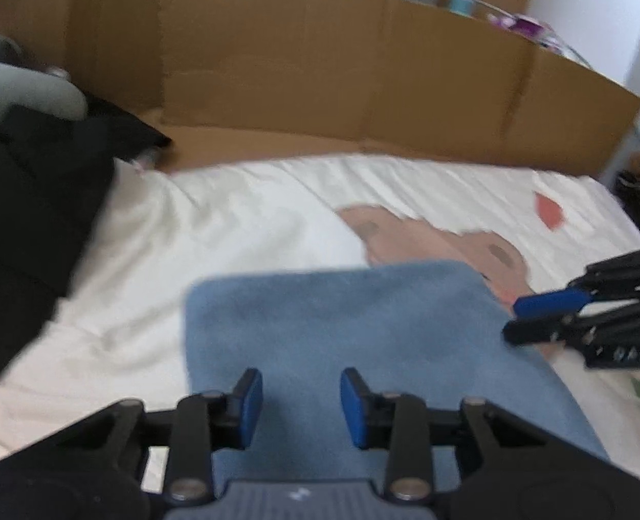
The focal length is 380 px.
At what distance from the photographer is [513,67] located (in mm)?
430

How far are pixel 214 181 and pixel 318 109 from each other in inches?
8.59

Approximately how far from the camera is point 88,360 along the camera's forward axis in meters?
0.213

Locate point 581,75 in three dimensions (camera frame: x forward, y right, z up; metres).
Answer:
(0.404, 0.385, 0.276)

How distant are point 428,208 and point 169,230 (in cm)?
27.1

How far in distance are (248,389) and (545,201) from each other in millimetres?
518

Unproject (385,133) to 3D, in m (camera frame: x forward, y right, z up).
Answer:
(0.526, 0.097, 0.186)

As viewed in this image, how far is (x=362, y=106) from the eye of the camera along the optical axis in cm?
50.0

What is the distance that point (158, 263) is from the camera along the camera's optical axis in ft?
0.947

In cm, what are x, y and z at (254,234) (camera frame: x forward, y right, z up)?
(32.9, -5.8, 2.2)

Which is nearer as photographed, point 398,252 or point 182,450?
point 182,450

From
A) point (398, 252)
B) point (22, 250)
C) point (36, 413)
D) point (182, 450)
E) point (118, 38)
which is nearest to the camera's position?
point (182, 450)

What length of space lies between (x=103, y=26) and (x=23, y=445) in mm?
498

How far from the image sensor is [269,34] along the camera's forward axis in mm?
428

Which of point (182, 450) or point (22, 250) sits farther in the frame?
point (22, 250)

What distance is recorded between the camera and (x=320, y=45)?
441mm

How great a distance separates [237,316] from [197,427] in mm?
121

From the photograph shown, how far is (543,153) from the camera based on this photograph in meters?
0.517

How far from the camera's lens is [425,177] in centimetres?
45.4

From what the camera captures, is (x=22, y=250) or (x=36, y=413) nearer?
(x=36, y=413)

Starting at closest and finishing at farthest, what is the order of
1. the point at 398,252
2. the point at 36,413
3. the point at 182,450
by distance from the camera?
the point at 182,450, the point at 36,413, the point at 398,252

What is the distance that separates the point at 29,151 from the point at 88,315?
147mm

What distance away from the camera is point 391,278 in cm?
24.3
